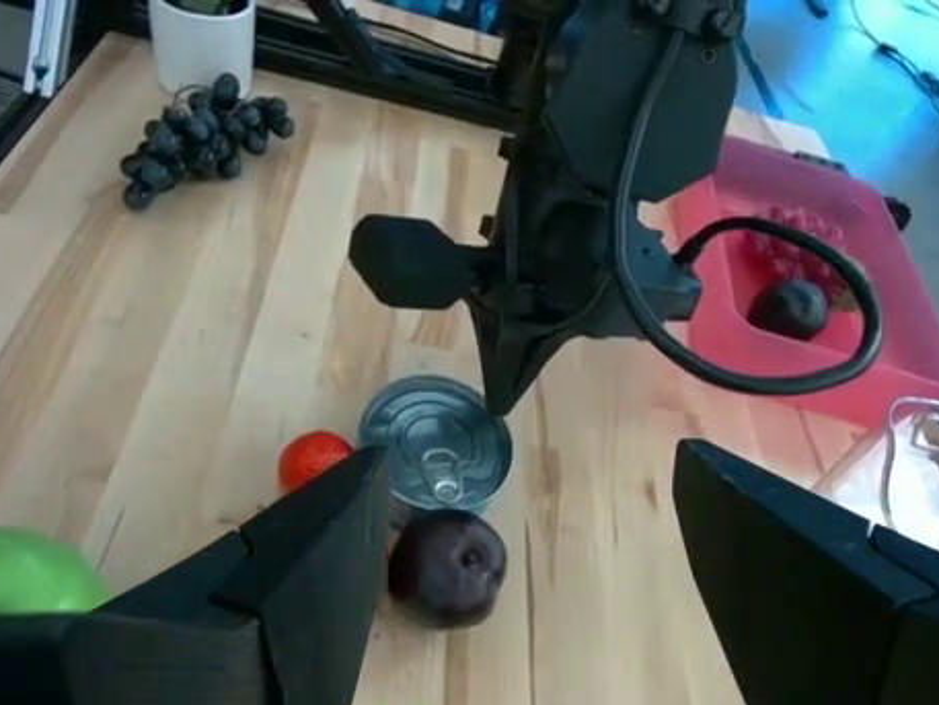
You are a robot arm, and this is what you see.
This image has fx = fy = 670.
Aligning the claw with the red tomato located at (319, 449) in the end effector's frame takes 0.095 metres to the left and 0.106 metres down.
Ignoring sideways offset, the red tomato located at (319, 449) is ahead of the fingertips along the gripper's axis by 0.210 metres.
